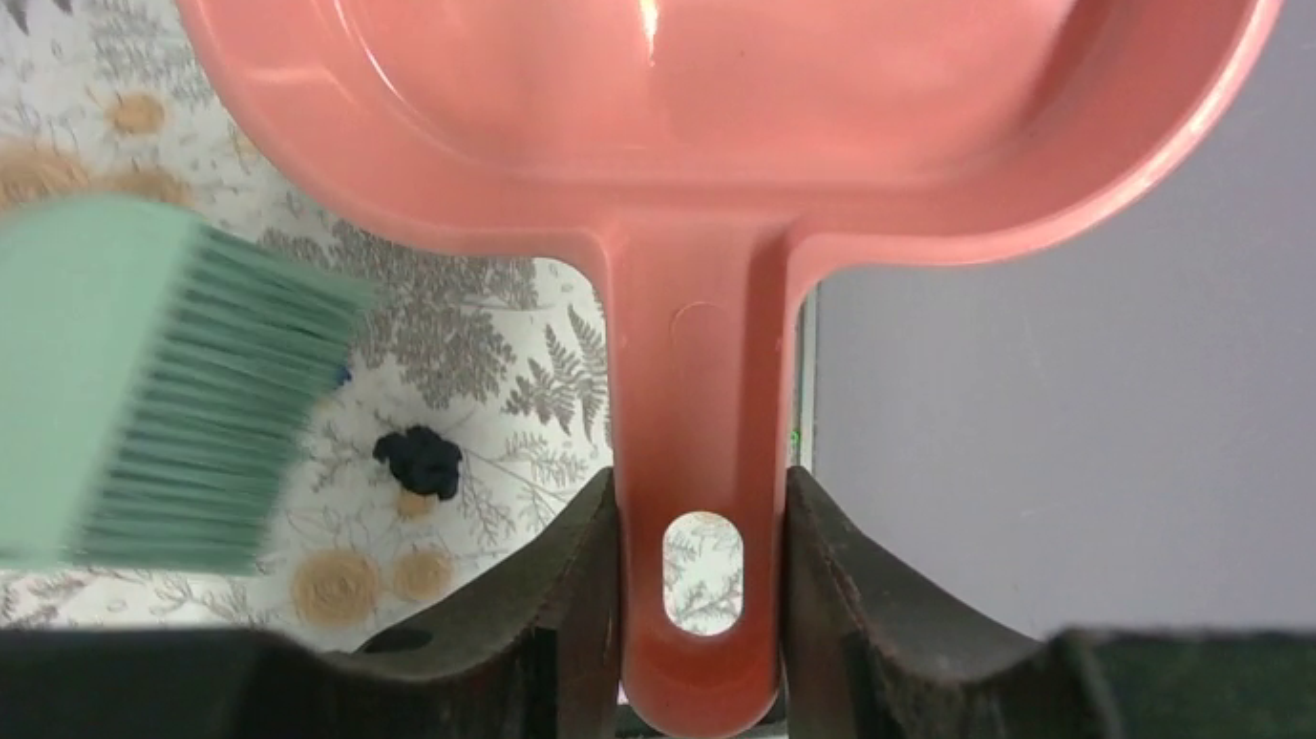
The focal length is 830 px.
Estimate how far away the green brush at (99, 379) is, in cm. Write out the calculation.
True span ≈ 12.2 cm
Edges: (20, 568), (172, 207)
Span in the image = √((172 - 20)² + (568 - 207)²) = 392 px
Distance = focal length · true span / span in the image = 830 · 12.2 / 392 = 25.8 cm
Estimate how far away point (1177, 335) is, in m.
0.352
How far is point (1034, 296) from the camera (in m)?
0.420
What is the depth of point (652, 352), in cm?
11.6
